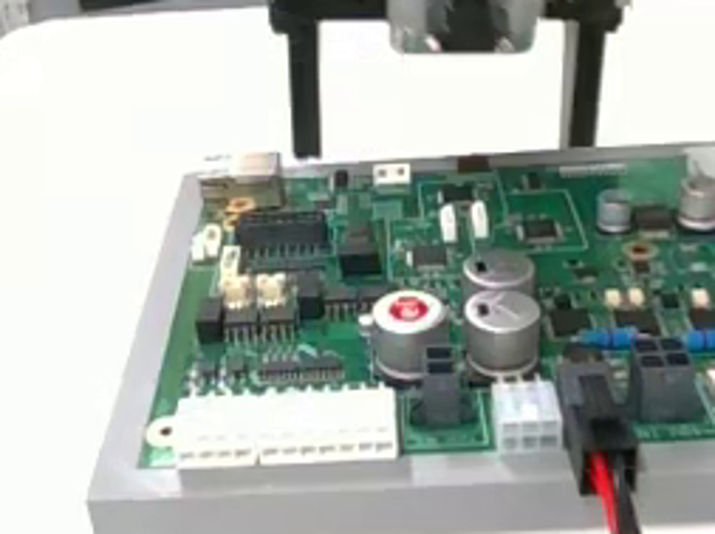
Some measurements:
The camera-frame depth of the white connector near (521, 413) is 25.0 cm.
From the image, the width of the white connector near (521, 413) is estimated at 1.5 cm.
